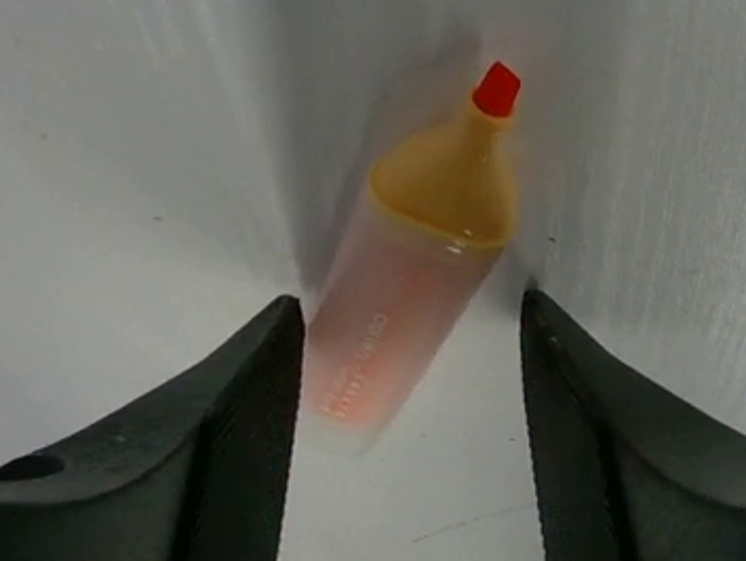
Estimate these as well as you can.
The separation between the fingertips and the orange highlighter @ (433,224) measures 0.034 meters.
